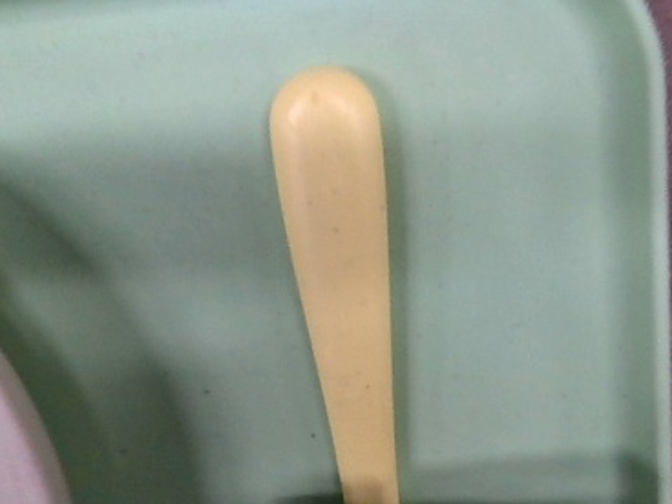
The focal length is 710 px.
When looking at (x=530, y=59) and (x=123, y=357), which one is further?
(x=123, y=357)

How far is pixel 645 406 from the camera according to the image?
138 mm

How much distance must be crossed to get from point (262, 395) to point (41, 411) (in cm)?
5.3

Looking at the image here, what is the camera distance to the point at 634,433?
0.142m

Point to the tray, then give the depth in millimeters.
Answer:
[570, 136], 138 millimeters

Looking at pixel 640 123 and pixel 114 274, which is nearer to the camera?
pixel 640 123

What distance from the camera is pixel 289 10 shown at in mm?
145

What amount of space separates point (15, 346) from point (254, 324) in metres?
0.056

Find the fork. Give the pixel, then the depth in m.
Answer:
[353,409], 0.146 m

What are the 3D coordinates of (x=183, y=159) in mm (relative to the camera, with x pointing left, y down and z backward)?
(31, -19, -154)

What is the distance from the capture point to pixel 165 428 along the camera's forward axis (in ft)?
0.541

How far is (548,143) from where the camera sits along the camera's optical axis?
0.139 m

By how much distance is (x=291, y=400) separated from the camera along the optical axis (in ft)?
0.518

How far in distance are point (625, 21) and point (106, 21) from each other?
10.2 cm

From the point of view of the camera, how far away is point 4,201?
16.4 cm

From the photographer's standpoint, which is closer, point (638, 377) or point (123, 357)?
point (638, 377)

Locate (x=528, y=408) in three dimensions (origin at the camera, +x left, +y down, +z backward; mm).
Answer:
(-42, 34, -148)

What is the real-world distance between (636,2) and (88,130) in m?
0.112

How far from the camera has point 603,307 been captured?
0.142 meters
